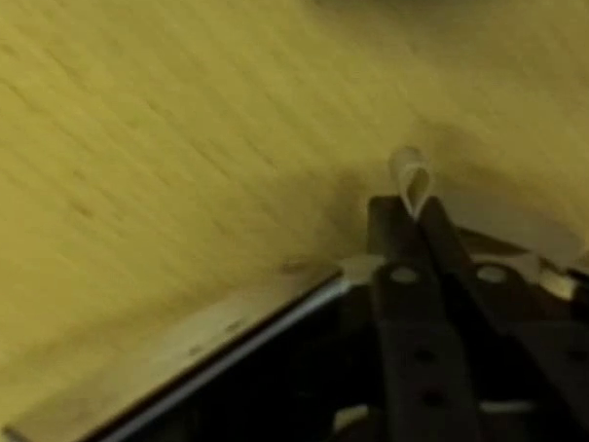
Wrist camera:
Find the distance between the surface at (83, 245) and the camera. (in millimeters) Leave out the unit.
196

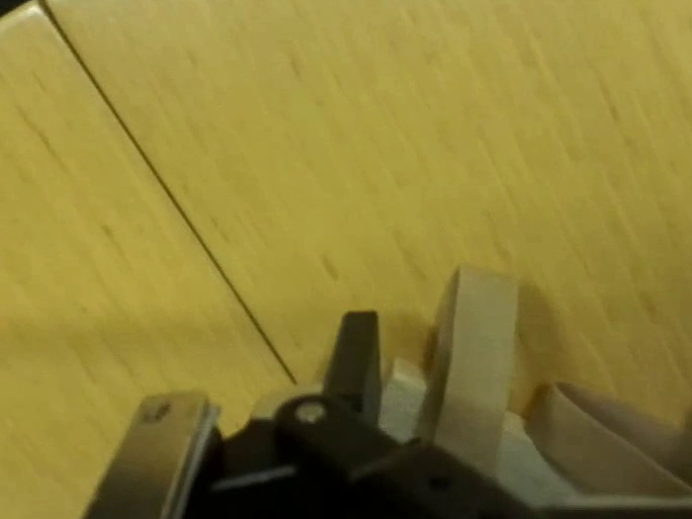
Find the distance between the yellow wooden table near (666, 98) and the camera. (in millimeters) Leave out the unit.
152

